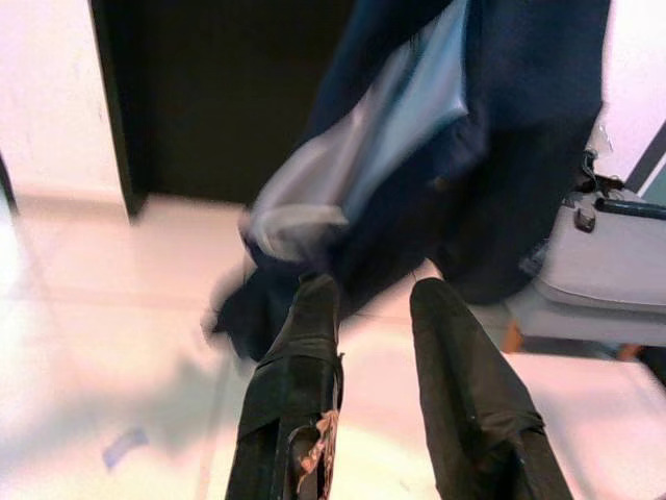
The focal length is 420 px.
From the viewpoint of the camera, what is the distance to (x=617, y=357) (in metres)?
1.104

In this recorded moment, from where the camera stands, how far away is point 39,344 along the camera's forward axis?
0.892 meters

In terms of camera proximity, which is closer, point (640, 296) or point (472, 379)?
point (472, 379)

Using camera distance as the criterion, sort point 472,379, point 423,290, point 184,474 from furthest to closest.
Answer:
point 184,474 > point 423,290 > point 472,379

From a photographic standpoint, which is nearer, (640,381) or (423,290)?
(423,290)

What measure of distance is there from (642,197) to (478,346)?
150.6 cm

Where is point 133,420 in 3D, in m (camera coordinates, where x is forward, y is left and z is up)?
(0.825, 0.388, -0.342)

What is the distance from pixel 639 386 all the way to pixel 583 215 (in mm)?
458

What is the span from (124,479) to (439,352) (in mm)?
879

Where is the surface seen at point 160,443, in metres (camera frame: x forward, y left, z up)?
(0.805, 0.327, -0.378)

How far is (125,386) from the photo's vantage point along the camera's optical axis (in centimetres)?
86.5

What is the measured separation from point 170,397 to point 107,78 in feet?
2.645

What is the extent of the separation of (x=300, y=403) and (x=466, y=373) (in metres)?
0.027

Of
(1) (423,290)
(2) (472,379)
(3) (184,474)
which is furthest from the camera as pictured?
(3) (184,474)

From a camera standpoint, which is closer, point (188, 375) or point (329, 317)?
point (329, 317)

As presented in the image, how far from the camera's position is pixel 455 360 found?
0.232 feet

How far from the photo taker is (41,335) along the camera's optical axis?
905 millimetres

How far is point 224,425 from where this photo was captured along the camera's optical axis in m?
0.843

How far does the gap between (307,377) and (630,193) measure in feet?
4.524

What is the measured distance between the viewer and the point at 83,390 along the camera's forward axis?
84.8 centimetres

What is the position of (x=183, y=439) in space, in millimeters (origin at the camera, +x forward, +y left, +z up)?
(815, 287, -374)

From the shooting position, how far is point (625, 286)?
85.4 centimetres

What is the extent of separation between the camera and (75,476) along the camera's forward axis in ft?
2.440
